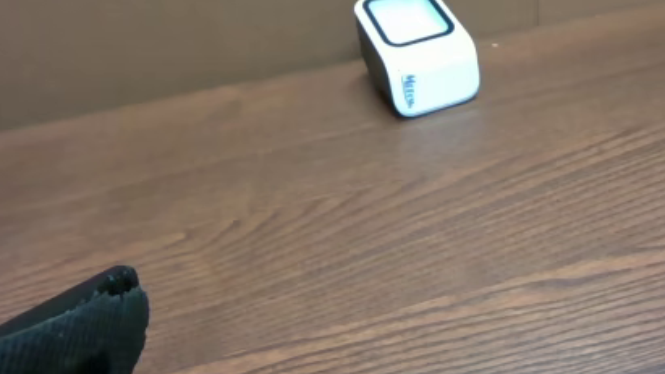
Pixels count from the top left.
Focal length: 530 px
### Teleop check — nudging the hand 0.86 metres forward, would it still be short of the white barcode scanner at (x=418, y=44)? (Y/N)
N

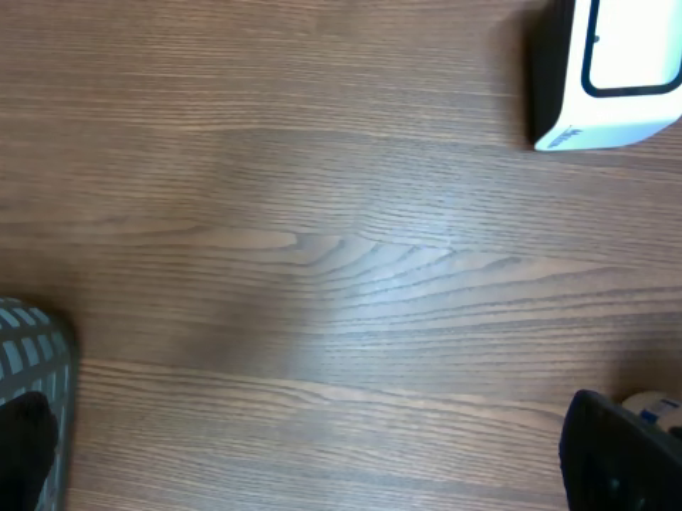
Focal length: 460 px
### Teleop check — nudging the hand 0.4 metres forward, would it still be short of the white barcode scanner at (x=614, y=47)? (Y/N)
N

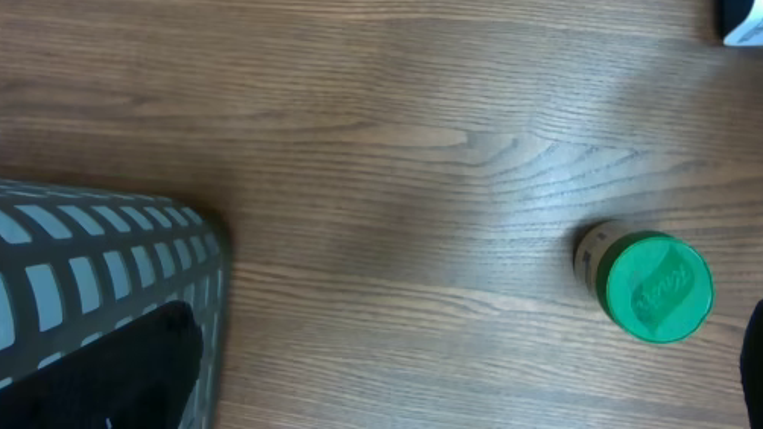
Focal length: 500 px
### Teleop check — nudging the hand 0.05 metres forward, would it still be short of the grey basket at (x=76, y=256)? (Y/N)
Y

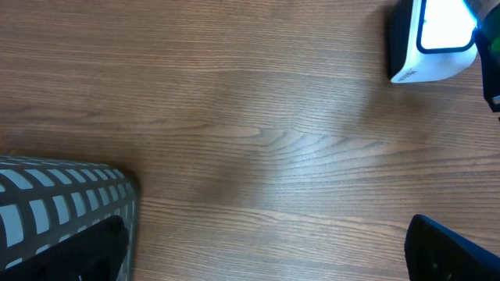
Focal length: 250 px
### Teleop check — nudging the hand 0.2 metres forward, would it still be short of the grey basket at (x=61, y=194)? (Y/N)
N

